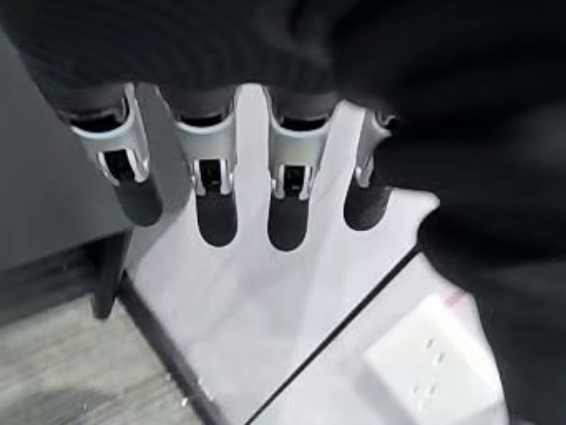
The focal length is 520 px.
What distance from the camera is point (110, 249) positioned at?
2.406ft

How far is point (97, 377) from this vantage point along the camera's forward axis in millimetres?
698

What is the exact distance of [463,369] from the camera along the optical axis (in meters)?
0.425

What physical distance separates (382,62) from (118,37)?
4.1 cm

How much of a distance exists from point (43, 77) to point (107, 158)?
0.047 m

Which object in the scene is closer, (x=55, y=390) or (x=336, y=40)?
(x=336, y=40)

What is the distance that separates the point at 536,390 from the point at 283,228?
127mm

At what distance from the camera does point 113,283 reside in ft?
2.503

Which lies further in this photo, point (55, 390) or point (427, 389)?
point (55, 390)

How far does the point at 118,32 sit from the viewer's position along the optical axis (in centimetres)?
8.1

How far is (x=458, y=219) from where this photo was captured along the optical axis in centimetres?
6.8

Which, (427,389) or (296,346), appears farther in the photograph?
(296,346)

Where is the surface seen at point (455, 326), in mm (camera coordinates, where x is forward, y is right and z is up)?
(421, 141, -93)

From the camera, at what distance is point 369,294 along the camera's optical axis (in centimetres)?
47.7

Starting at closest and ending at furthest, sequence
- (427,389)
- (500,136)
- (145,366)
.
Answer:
(500,136) < (427,389) < (145,366)

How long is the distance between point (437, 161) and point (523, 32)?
0.017 metres

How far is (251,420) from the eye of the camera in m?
0.681

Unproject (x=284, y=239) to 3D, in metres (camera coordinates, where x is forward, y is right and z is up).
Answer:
(0.192, 0.001, -0.010)

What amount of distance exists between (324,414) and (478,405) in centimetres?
19.7

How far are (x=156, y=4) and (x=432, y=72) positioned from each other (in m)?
0.037

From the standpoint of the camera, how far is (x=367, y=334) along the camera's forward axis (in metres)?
0.490

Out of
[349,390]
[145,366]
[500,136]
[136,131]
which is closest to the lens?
[500,136]

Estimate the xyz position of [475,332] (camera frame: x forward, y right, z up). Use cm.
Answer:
(40.9, 15.3, -9.6)
